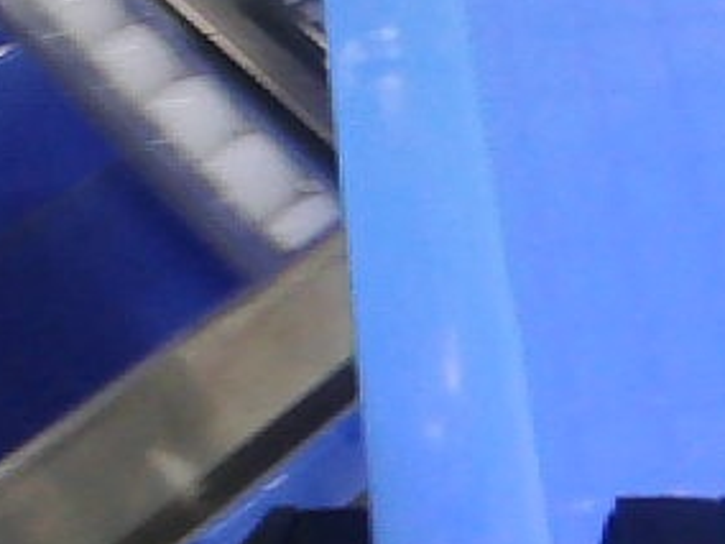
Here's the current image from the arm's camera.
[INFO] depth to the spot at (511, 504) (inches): 4
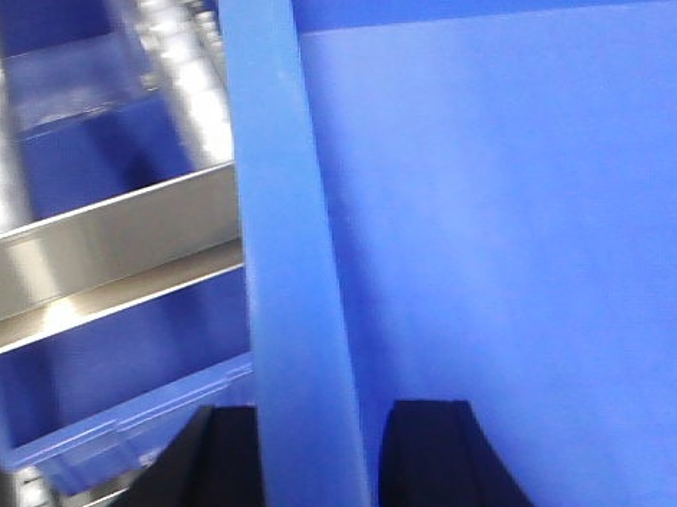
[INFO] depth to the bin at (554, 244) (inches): 12
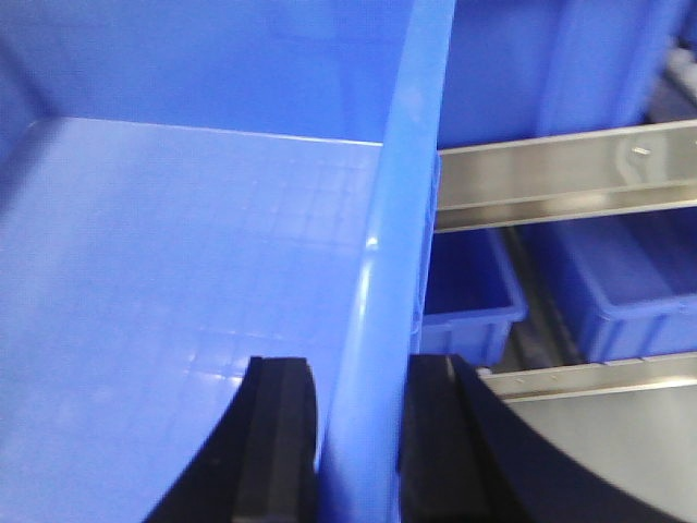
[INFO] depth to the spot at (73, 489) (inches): 10
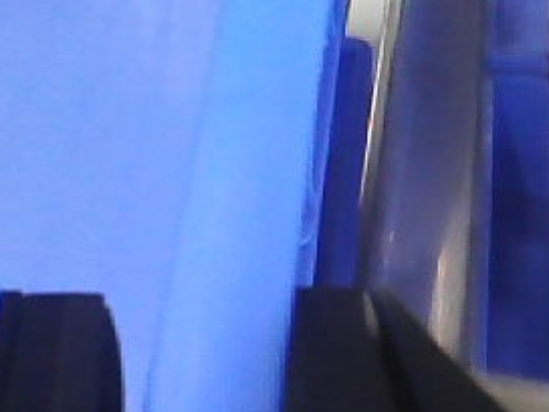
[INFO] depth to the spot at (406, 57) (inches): 16
